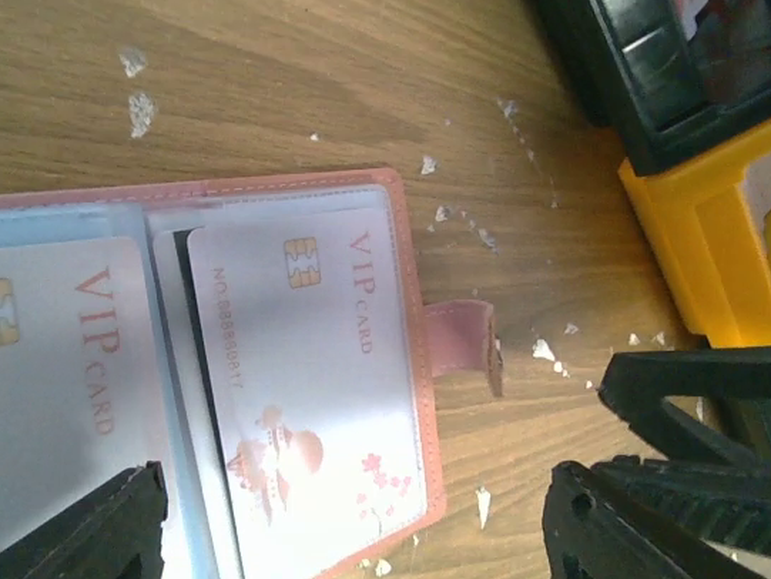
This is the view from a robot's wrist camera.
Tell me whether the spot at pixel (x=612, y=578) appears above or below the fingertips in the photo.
below
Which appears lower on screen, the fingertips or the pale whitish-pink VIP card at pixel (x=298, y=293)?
the fingertips
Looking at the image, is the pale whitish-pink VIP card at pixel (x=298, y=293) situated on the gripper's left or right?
left
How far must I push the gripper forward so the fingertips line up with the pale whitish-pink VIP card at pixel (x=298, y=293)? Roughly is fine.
48 mm
